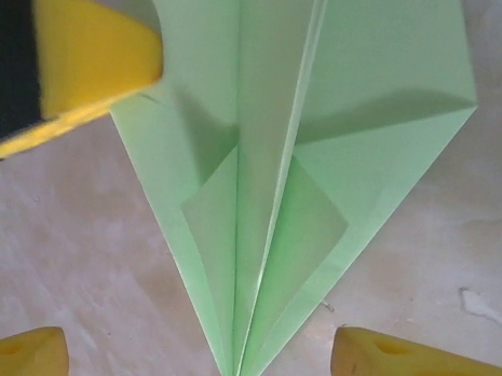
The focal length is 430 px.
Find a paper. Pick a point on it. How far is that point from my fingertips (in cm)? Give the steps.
Where the fingertips would meet: at (200, 348), depth ≈ 9.3 cm
Paper: at (316, 87), depth ≈ 14.0 cm
Ahead = object depth - fingertip depth = 14.0 - 9.3 = 4.7 cm
Right of the fingertips ≈ 3.9 cm
Down from the fingertips ≈ -6.9 cm
Distance = √(ahead² + right² + down²) = √(4.7² + 3.9² + (-6.9)²) = 9.2 cm
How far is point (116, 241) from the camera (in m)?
0.22
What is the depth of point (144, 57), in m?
0.12
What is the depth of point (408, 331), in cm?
14.5
